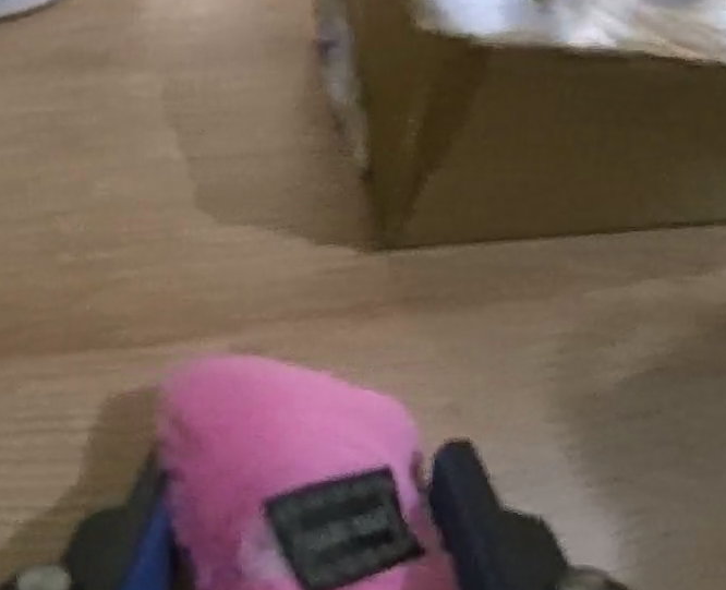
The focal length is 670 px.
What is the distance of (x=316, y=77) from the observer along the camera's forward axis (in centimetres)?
21.5

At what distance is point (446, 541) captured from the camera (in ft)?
0.34

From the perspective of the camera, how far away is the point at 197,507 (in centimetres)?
9.9

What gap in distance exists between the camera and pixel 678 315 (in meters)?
0.17

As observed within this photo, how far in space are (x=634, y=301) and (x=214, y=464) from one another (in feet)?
0.40

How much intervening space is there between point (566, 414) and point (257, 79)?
0.470 ft

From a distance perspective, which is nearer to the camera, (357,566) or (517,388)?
(357,566)

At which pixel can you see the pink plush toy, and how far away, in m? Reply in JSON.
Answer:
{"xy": [313, 569], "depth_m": 0.089}

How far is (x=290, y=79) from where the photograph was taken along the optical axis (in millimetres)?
214

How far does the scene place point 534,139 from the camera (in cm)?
14.0

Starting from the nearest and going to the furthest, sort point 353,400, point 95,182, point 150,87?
point 353,400
point 95,182
point 150,87

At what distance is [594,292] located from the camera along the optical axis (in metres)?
0.17

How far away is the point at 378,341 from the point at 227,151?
7.6cm

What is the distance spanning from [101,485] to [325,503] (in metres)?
0.06

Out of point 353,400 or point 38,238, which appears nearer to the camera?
point 353,400

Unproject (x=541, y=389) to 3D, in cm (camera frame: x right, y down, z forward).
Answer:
(4.2, 2.2, 15.1)

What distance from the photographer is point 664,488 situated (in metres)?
0.14

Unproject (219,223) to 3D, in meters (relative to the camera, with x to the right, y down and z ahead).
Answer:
(-0.037, -0.019, 0.171)
